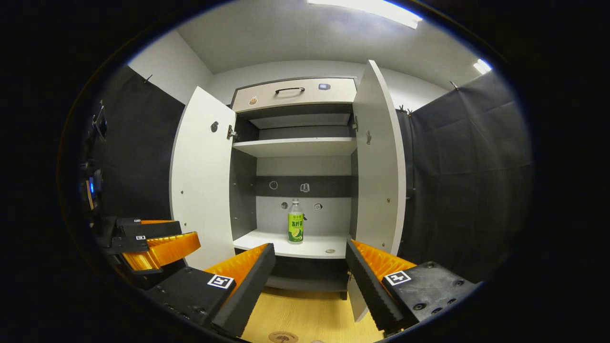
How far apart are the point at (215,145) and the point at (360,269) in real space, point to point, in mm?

Roughly 525 millimetres

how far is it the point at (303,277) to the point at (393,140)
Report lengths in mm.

Roughly 760 millimetres

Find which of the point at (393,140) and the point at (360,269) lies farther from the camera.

The point at (393,140)

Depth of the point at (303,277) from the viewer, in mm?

Roughly 598 millimetres

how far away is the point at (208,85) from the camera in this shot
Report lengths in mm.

Roughly 1478 millimetres

